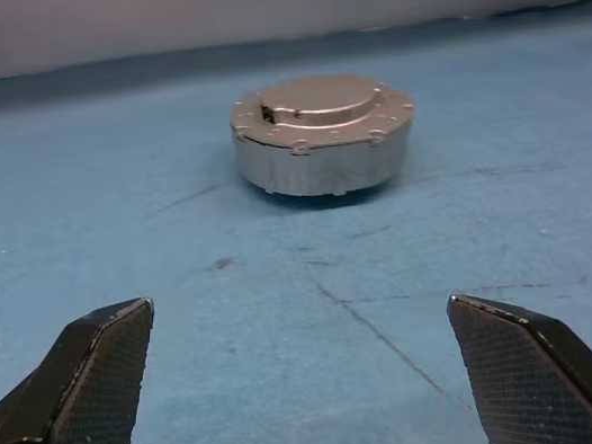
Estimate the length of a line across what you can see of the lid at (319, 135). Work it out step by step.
Actual size ≈ 8.9 cm
Edge pixels: (232, 135), (407, 135)
Size in the image = 407 - 232 = 175 px
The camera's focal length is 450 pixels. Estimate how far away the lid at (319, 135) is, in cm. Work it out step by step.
Distance = focal length × actual size / size in the image = 450 × 8.9 / 175 = 22.9 cm
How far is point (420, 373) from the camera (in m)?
0.14
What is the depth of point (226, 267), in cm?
19.6
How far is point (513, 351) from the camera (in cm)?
7.9
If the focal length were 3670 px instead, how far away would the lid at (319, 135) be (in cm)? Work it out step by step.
Distance = focal length × actual size / size in the image = 3670 × 8.9 / 175 = 186.6 cm
